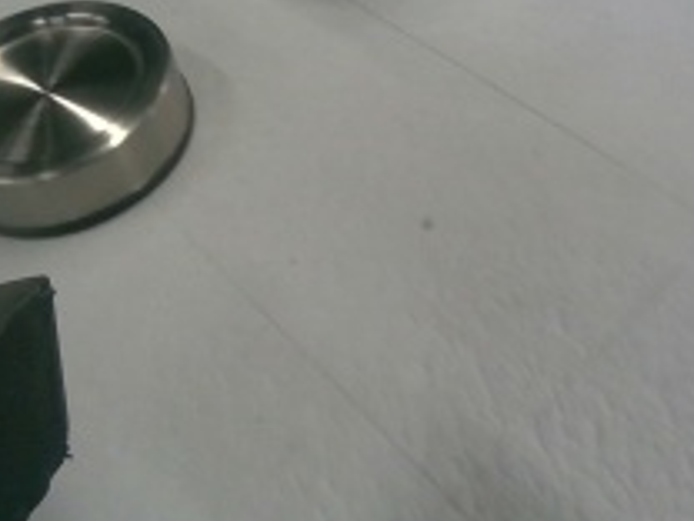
Looking at this photo, what's the depth of point (185, 95), in inches? Format: JSON Answer: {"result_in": 8.1}
Which is further into the scene, point (662, 1) or point (31, 312)? Format: JSON Answer: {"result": "point (662, 1)"}
Which sits in front relative to the camera, point (105, 492) or point (395, 118)? Format: JSON Answer: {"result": "point (105, 492)"}
From where this photo was taken, how far away is point (161, 188), in inches? Format: JSON Answer: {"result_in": 7.8}
Please tell me the depth of point (625, 439) as seen from the camera. I need it in inches. Format: JSON Answer: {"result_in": 5.9}
